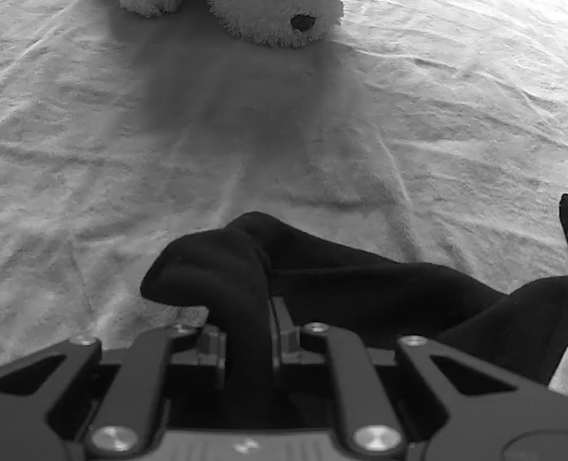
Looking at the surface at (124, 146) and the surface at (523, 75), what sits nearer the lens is the surface at (124, 146).
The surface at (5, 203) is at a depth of 0.198 m.
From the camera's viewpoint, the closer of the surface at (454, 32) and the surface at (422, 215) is the surface at (422, 215).
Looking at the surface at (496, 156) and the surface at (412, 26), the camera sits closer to the surface at (496, 156).
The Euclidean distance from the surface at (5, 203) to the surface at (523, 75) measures 0.445 m.
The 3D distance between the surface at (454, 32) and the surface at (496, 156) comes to 0.199 m.
